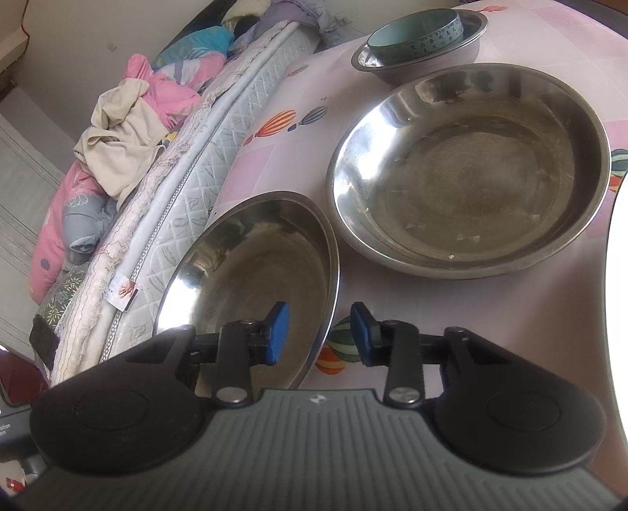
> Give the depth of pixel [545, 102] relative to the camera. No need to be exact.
roughly 14 cm
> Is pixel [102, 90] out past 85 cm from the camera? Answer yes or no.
yes
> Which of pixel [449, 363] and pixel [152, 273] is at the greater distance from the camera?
pixel [152, 273]
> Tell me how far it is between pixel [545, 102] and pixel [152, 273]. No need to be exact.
roughly 66 cm
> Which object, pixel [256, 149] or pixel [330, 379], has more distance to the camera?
pixel [256, 149]
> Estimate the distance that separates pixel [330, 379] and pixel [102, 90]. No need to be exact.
roughly 319 cm
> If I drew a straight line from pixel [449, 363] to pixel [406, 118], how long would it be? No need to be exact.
roughly 20 cm
